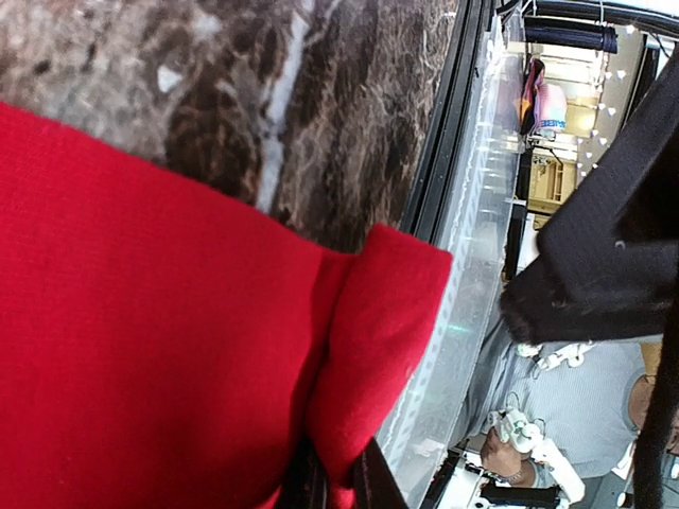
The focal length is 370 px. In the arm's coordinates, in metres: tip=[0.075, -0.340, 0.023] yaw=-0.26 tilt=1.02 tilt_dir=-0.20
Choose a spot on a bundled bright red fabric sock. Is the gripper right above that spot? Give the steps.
Bundled bright red fabric sock: at (180, 336)
Spot straight below the gripper: (326, 440)
Offset right in the picture ~ -0.032 m
Offset up in the picture ~ 0.051 m
Picture right, in the arm's axes = (cos(yaw), sin(yaw)) = (cos(-0.26), sin(-0.26)) = (0.966, -0.257)
Picture up, in the arm's axes = (-sin(yaw), cos(yaw)) = (0.257, 0.966)
Move = offset right * picture right + offset up * picture up = -0.032 * (0.966, -0.257) + 0.051 * (0.257, 0.966) = (-0.018, 0.057) m
Target = tip + move = (0.075, -0.340) + (-0.018, 0.057) = (0.057, -0.283) m
Length of the move = sqrt((-0.018)**2 + 0.057**2) = 0.060 m
Lined up (within 0.02 m)? 0.060 >= 0.02, so no
